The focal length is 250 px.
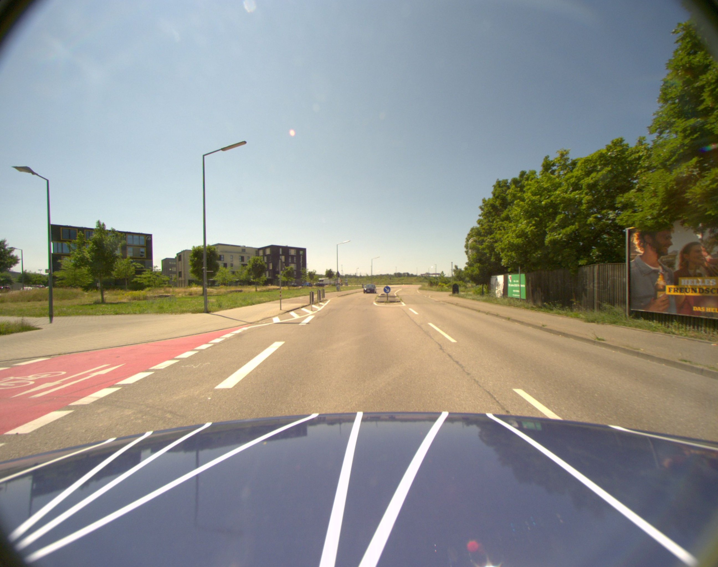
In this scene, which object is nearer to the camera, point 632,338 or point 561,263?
point 632,338

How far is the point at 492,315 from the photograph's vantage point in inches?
460

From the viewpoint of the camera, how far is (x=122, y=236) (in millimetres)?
22423

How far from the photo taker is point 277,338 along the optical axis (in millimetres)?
7873

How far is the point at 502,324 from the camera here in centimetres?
977

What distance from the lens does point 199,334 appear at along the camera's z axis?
872 centimetres

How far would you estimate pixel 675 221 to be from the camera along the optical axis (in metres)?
7.11

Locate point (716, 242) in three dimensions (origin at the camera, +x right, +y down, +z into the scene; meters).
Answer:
(8.41, -1.03, 5.96)

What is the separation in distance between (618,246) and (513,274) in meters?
6.55

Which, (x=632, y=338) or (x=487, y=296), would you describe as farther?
(x=487, y=296)

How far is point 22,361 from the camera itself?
237 inches

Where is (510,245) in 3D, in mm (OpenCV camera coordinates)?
(7471, -2008, 12545)

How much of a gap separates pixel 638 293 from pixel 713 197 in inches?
191

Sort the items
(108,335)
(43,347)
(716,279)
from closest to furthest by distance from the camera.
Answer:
(716,279)
(43,347)
(108,335)

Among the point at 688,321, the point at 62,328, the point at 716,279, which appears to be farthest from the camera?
the point at 62,328

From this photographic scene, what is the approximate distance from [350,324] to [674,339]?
359 inches

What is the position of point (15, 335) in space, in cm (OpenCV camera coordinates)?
(-1213, 174, 887)

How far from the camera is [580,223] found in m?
9.93

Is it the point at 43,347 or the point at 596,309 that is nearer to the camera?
the point at 43,347

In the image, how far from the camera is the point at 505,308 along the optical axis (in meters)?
13.9

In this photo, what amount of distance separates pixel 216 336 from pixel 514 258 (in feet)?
46.2

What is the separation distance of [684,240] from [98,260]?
33440 mm

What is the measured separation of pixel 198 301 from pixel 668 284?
27184mm
